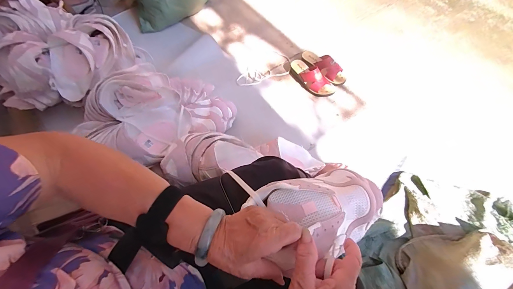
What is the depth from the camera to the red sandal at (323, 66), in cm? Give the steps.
Opposite edges: (304, 50), (345, 81)
Physical size across the line of sight ≈ 22.3 cm
Apparent size = √((345 - 304)² + (81 - 50)²) = 51 px
Focal length ≈ 240 px
Depth = focal length · physical size / apparent size = 240 · 22.3 / 51 = 104.9 cm
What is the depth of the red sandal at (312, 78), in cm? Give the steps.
Opposite edges: (293, 60), (329, 96)
Physical size across the line of sight ≈ 21.5 cm
Apparent size = √((329 - 293)² + (96 - 60)²) = 51 px
Depth = focal length · physical size / apparent size = 240 · 21.5 / 51 = 101.2 cm
